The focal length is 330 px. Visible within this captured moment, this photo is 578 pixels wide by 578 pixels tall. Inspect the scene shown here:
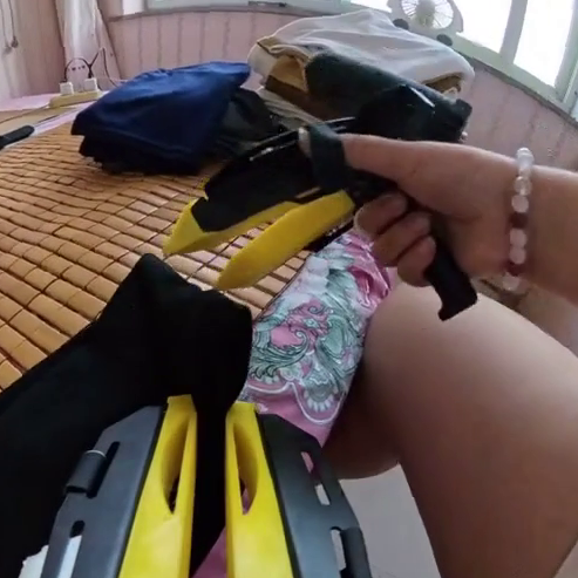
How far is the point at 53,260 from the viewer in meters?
0.333

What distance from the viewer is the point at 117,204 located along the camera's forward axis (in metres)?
0.450

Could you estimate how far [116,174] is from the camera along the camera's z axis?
0.539 metres

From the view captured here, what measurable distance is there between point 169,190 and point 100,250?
0.178 meters

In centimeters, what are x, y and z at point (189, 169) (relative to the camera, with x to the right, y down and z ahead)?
(-15.8, -21.1, 54.7)

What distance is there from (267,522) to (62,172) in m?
0.698

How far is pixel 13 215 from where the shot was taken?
0.414m

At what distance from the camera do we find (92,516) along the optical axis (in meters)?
0.052

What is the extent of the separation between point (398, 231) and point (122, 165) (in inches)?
20.91

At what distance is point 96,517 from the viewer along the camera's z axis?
0.172 ft

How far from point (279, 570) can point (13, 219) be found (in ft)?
1.891

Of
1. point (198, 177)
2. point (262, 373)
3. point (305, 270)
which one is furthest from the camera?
point (198, 177)

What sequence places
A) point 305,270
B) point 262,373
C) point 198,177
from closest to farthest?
point 262,373
point 305,270
point 198,177

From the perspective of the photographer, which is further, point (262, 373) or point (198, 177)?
point (198, 177)

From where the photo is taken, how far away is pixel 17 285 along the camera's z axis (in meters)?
0.295

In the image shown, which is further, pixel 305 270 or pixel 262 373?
pixel 305 270

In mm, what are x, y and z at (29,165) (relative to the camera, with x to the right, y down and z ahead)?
(-527, -317, 572)

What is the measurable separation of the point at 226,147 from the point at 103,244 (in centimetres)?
33.8

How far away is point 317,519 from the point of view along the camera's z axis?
0.066m

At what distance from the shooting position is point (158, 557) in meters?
0.048

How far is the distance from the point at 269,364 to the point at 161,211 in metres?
0.286

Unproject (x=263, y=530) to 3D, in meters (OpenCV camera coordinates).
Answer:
(-0.004, 0.053, 0.060)
